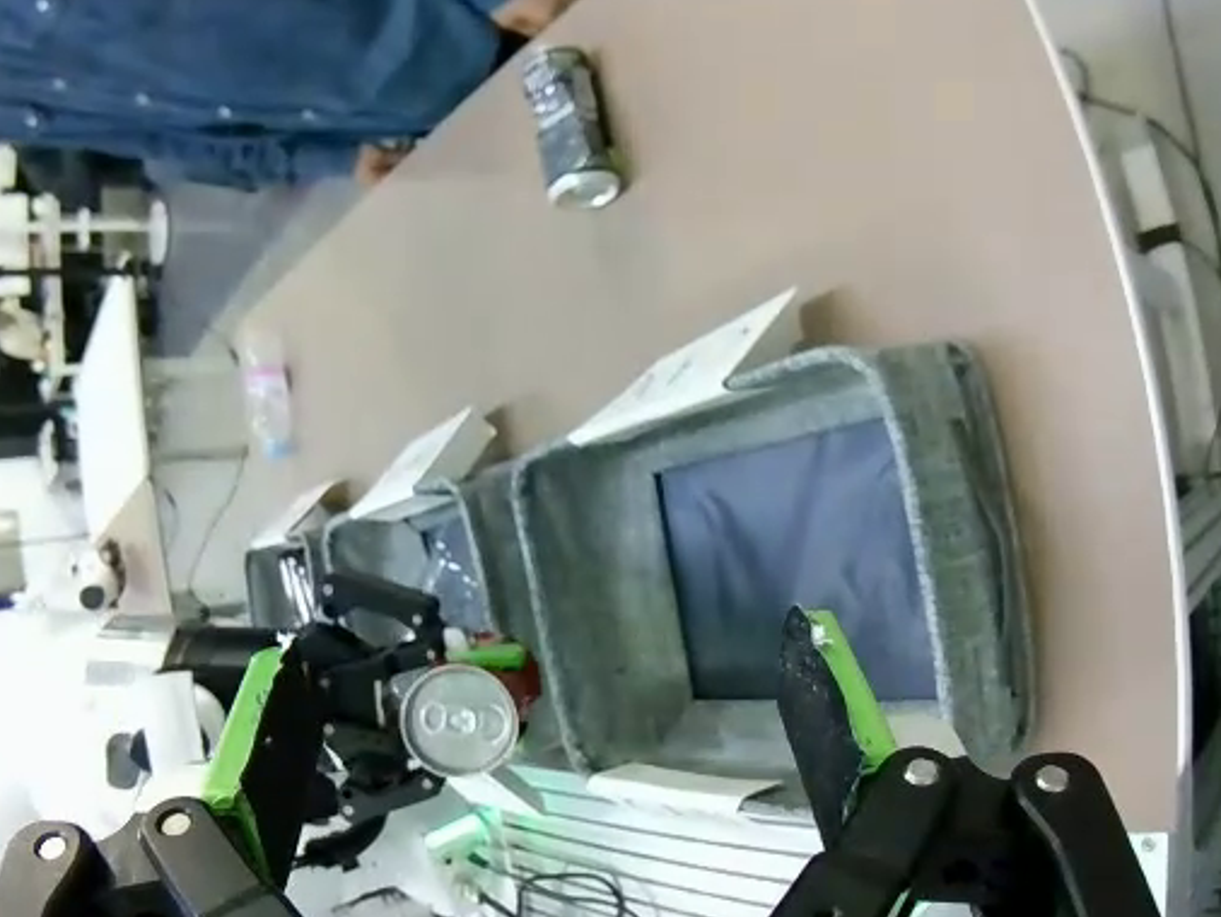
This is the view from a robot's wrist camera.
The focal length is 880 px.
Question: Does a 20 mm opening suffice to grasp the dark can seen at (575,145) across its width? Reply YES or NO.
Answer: NO

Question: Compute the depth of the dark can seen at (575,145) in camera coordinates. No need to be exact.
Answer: 583 mm

